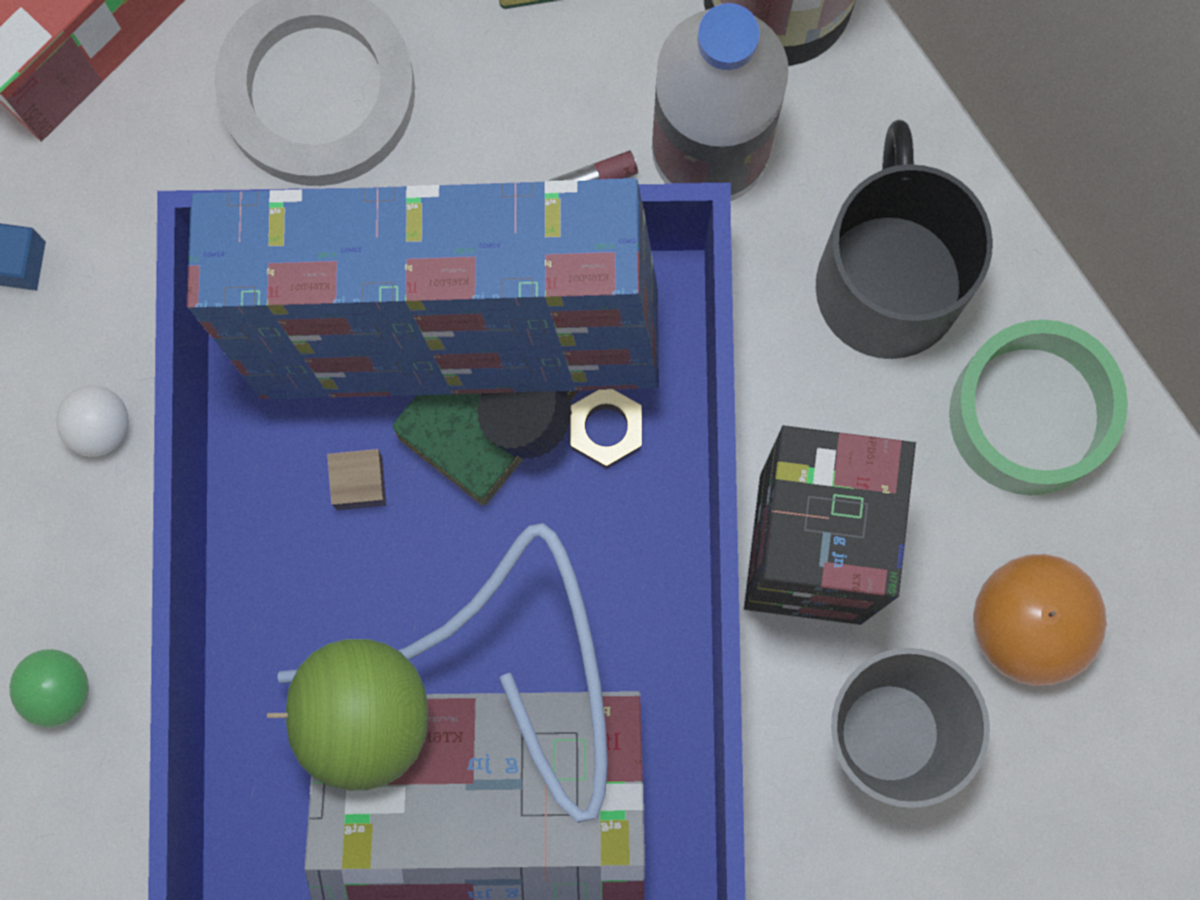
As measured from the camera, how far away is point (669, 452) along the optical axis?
140.1 centimetres

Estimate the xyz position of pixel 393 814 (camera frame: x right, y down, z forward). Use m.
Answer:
(-0.108, 0.190, 1.300)

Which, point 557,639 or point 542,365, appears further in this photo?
point 557,639

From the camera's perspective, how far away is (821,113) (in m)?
1.43

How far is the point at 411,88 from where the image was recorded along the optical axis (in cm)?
141.1

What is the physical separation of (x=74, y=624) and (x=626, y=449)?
1.061 ft

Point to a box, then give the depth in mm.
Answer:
(830, 525), 1214 mm

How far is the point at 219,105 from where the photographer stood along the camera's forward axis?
1.41 m

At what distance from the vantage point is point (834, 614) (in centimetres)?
134.6

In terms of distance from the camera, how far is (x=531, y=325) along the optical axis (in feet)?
3.98

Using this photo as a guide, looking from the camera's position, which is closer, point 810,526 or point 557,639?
point 810,526

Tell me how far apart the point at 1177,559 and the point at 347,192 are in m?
0.52

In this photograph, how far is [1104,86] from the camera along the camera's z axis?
1907 mm

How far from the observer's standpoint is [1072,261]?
142.1 centimetres

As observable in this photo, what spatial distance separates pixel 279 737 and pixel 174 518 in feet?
0.52

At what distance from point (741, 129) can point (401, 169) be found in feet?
0.79

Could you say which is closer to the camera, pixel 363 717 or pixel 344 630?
pixel 363 717

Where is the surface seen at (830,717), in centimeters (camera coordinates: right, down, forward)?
(12.8, 14.8, 138.2)

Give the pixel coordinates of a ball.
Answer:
(92, 420)
